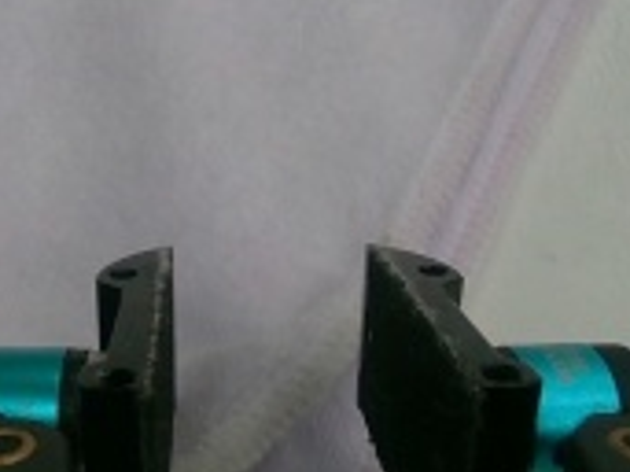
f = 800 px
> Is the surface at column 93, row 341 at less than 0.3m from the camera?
Yes.
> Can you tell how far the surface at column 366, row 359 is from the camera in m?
0.100m.
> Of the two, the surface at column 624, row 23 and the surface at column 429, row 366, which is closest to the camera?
The surface at column 429, row 366.
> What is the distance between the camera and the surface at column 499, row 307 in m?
0.139m.
